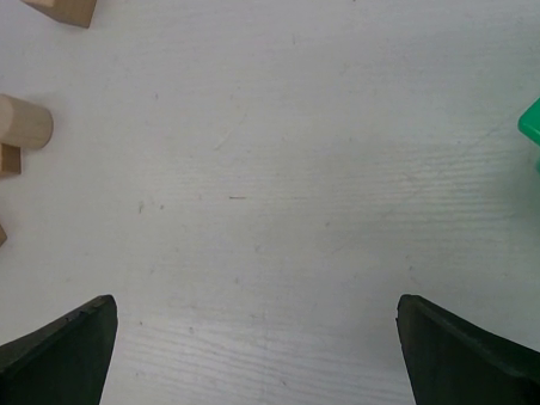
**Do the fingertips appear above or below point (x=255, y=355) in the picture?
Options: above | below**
above

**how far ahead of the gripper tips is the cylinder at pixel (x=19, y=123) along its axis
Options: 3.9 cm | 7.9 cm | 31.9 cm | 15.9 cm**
15.9 cm

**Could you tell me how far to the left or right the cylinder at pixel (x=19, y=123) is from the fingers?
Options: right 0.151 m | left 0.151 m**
left 0.151 m

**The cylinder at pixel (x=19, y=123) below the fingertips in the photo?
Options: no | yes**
no

